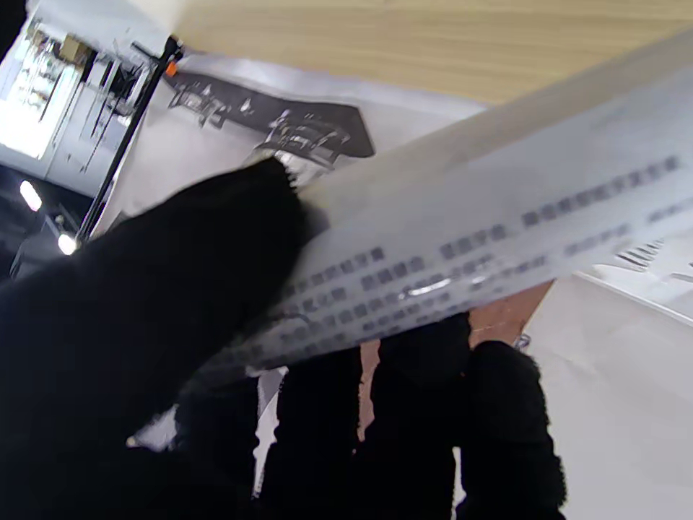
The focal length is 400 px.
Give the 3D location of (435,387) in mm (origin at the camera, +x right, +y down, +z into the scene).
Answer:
(22, 32, 101)

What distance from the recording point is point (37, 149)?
4.05 m

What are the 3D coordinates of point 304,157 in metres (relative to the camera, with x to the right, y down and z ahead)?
(-0.074, -0.176, 0.682)

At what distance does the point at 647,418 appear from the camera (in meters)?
0.39

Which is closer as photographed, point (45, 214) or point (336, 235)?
point (336, 235)

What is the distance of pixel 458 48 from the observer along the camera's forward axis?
0.43 m

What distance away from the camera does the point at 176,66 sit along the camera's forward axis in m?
1.01

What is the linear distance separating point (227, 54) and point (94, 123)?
4.51m

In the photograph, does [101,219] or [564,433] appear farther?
[101,219]

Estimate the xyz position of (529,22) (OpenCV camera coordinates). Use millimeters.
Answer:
(147, -193, 348)

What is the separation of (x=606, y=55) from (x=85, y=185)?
533.2 cm

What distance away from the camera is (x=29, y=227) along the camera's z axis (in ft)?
13.75

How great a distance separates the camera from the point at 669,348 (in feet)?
1.30

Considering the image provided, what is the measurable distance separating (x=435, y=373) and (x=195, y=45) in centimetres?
102.7

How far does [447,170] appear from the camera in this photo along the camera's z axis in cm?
7.1

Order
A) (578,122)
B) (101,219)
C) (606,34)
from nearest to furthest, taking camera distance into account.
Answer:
(578,122), (606,34), (101,219)

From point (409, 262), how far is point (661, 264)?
44.8cm

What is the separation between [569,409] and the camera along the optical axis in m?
0.41

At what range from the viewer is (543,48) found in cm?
36.9

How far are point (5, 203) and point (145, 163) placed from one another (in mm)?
4518

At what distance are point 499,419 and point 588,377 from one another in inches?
14.94

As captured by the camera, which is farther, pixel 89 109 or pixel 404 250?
pixel 89 109

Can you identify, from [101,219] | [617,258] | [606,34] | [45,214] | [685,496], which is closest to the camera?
[606,34]
